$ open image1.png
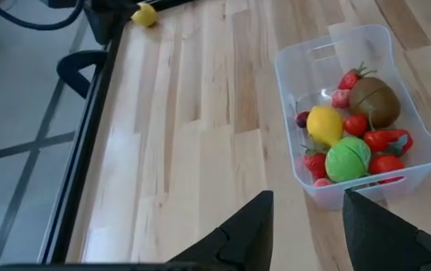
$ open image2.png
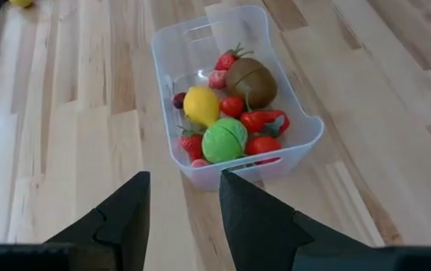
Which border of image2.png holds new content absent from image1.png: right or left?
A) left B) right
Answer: B
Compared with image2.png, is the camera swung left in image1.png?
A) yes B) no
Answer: A
